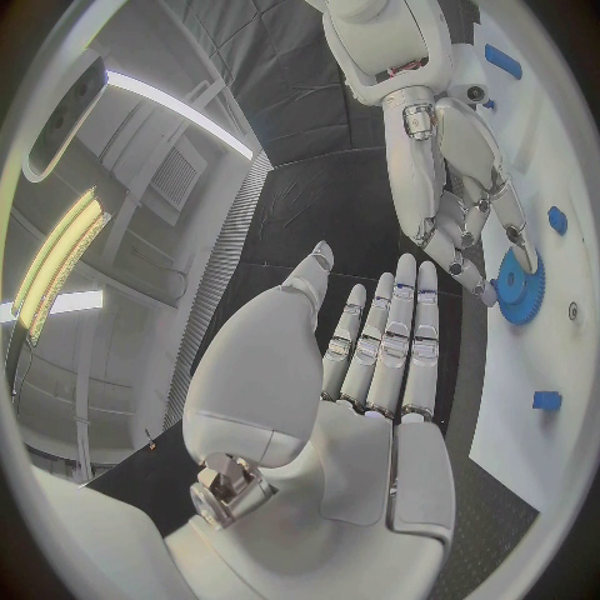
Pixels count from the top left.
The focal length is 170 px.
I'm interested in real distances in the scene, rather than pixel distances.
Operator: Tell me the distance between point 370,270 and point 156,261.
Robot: 200.4 centimeters
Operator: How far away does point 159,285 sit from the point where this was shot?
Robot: 140.2 centimeters
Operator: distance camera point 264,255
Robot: 105.7 centimeters
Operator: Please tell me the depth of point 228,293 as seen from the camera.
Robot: 114.2 centimeters
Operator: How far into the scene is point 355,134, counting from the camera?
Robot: 89.0 centimeters
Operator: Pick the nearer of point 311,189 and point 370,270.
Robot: point 370,270
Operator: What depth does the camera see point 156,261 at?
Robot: 140.3 centimeters
